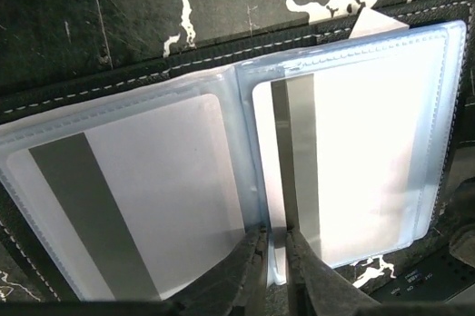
The lateral shift required before the jaws line up with the card holder at 0,118 is 6.8 centimeters to the left.
The estimated depth of the card holder at 0,118 from the camera is 9.8 centimeters.
